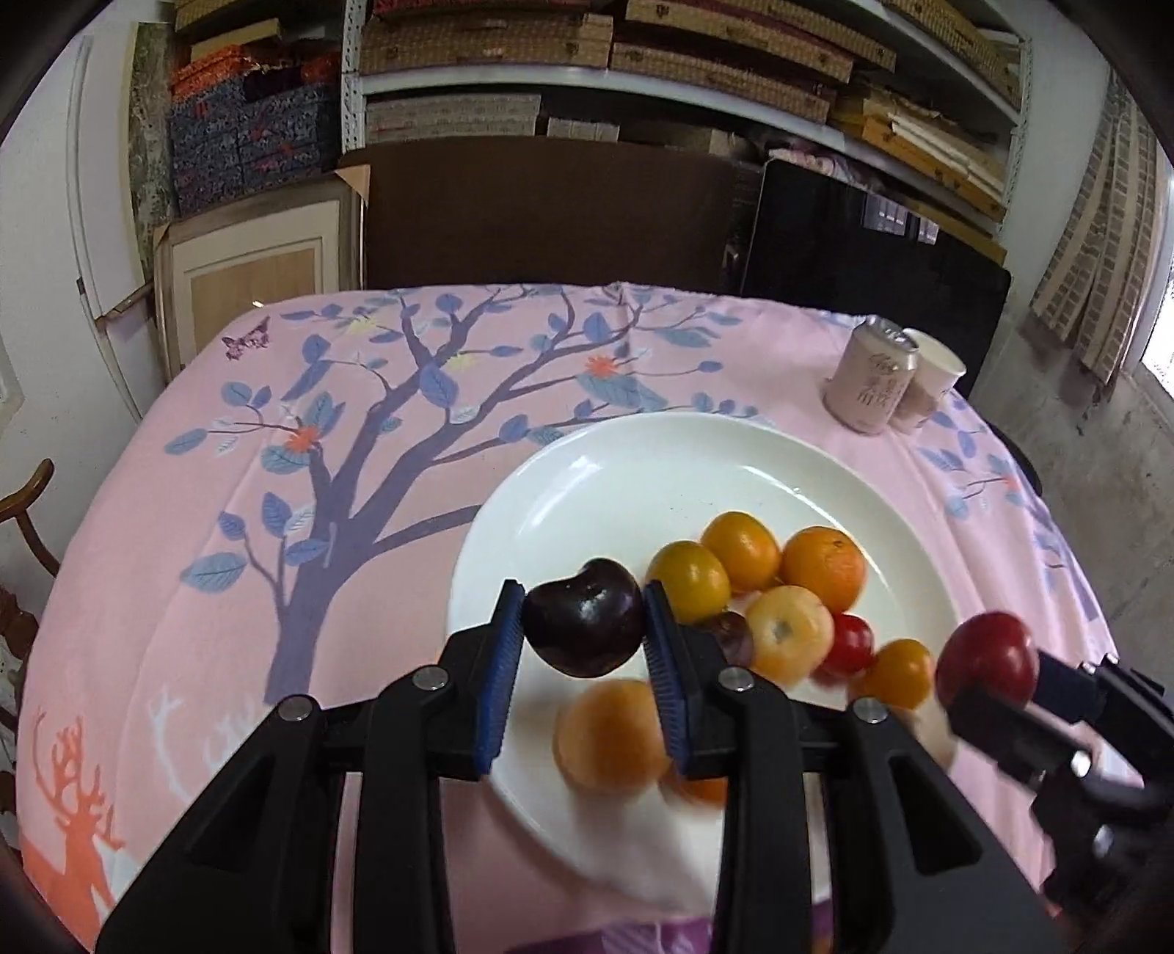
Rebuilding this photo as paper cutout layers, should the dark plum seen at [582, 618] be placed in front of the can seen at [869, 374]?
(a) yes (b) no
a
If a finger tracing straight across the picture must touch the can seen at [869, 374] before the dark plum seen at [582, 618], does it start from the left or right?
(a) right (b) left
a
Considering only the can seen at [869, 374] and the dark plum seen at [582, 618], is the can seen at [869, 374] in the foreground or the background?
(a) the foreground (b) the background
b
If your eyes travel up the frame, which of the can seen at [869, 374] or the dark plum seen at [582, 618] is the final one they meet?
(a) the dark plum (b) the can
b
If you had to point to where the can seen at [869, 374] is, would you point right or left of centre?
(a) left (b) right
b
